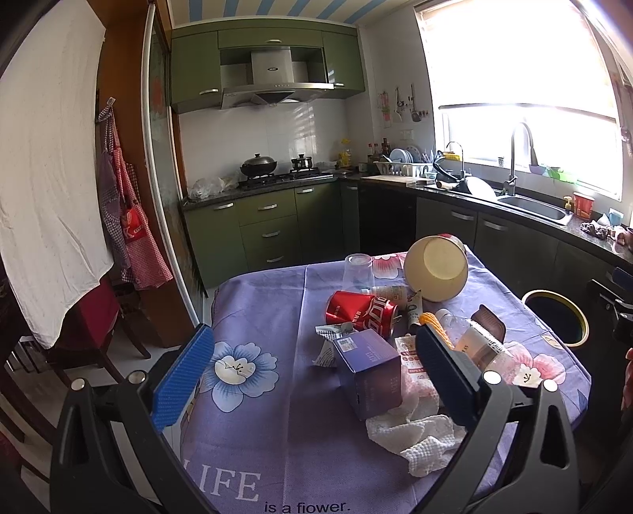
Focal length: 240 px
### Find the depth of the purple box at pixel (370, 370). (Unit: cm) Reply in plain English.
The distance from the camera to the purple box at pixel (370, 370) is 22 centimetres.

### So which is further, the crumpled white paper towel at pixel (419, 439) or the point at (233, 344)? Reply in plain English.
Out of the crumpled white paper towel at pixel (419, 439) and the point at (233, 344), the one further from the camera is the point at (233, 344).

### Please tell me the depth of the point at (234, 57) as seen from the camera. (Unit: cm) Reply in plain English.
The distance from the camera to the point at (234, 57) is 152 centimetres.

